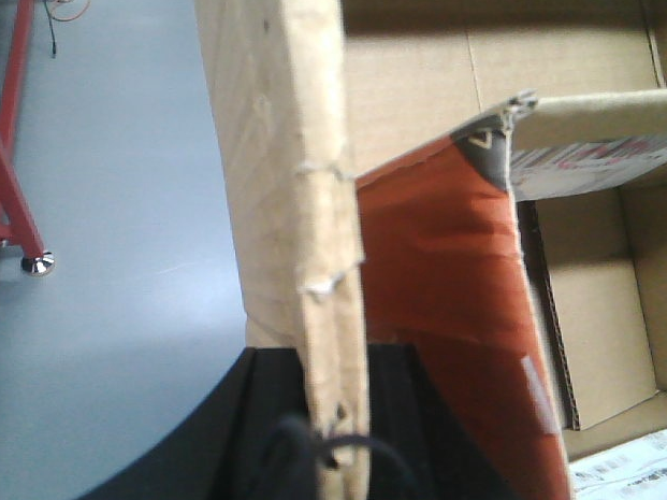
What's the z-distance of the plain brown cardboard box near [294, 155] from the camera?
A. 9 centimetres
B. 6 centimetres
A
How much more remote from the camera is the surface at [580, 340] than the surface at [291, 108]?
A. 43 centimetres
B. 24 centimetres
C. 13 centimetres
D. 7 centimetres
B
Does the surface at [317, 486] lie beyond 5 centimetres of the camera?
A. No
B. Yes
B
Hey, which is nearer the camera, the surface at [301, 144] or the surface at [126, 288]?
A. the surface at [126, 288]
B. the surface at [301, 144]
B
distance from camera to the surface at [578, 54]?
A. 16 centimetres
B. 71 centimetres
C. 149 centimetres
D. 34 centimetres
D
Estimate the true distance between the surface at [580, 340] and the surface at [126, 288].
A. 49 centimetres
B. 104 centimetres
B
In this image, is the surface at [331, 169] over 5 centimetres away from the camera?
A. Yes
B. No
A
Give the 3D distance separating the plain brown cardboard box near [294, 155] and the surface at [317, 486].
A. 10 centimetres
B. 18 centimetres
C. 33 centimetres
D. 5 centimetres
D
